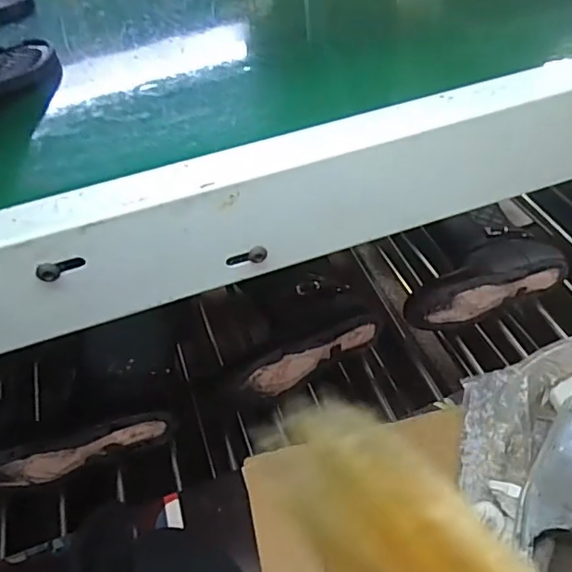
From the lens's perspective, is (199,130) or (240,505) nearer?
(199,130)

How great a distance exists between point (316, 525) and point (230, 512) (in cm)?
9.1

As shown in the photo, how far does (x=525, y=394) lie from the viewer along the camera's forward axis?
21.64 inches

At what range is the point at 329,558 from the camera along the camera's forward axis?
477 millimetres

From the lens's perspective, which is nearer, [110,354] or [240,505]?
[240,505]

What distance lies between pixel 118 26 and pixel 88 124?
205 mm

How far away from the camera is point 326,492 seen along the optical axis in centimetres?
52.2

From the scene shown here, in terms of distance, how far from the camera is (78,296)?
0.370 meters

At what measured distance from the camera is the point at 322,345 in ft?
2.175

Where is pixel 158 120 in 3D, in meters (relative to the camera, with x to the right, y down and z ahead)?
(-0.096, -0.124, 0.435)

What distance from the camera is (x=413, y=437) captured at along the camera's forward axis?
563 millimetres

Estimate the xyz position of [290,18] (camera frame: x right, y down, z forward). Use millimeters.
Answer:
(6, -272, 584)

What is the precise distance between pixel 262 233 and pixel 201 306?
34.3cm

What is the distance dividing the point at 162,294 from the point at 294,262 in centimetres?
9.8

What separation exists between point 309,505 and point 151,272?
28.8 centimetres

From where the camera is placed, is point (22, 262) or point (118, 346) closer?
point (22, 262)

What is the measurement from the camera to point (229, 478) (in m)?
0.563

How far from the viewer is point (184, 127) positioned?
42.3 cm

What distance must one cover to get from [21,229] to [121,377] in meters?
0.386

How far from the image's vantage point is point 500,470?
51.2 centimetres

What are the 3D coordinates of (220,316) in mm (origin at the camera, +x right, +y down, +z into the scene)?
(-86, 42, 735)

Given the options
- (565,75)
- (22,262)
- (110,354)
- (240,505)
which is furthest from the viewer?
(110,354)

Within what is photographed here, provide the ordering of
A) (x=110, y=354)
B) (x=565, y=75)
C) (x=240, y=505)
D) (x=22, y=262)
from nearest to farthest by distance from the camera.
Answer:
(x=22, y=262) → (x=565, y=75) → (x=240, y=505) → (x=110, y=354)
